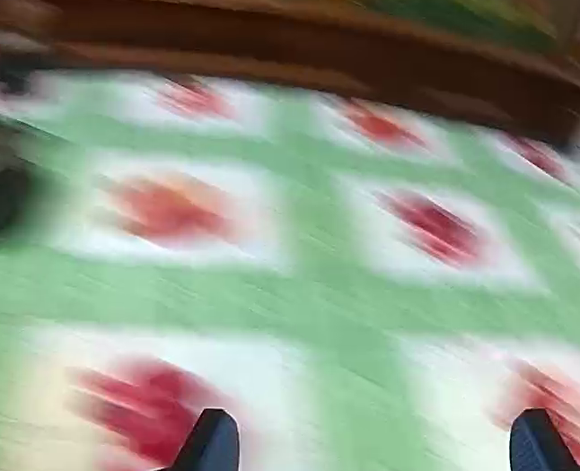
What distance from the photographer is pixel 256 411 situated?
0.256 metres

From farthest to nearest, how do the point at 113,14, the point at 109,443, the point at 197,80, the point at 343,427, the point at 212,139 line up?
the point at 113,14, the point at 197,80, the point at 212,139, the point at 343,427, the point at 109,443

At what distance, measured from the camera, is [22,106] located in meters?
0.476

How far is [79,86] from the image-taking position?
53.1 centimetres

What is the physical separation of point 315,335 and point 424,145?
33.2 cm

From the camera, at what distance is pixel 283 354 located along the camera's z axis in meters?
0.289

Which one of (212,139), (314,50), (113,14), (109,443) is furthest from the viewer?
(314,50)

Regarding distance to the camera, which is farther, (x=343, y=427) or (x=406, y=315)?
(x=406, y=315)

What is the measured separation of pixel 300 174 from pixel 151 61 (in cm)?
83.9

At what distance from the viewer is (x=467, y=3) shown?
4.196 ft

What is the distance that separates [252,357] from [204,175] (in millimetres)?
187

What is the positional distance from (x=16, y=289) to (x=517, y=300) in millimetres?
333

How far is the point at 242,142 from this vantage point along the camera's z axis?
491 millimetres

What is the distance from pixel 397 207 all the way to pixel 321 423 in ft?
0.774

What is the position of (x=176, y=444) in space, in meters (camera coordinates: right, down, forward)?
(-0.053, 0.092, 0.231)

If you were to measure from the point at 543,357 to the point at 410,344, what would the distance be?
0.311ft

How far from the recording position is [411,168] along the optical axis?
1.698 ft

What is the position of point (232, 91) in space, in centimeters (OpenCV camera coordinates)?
(-6.5, -15.5, 58.3)

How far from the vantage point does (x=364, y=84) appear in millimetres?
1295

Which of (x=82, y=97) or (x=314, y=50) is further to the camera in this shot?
(x=314, y=50)

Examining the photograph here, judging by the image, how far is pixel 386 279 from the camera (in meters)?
0.363

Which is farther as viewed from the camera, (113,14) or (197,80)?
(113,14)

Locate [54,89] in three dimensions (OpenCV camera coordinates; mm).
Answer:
(-244, -150, 515)
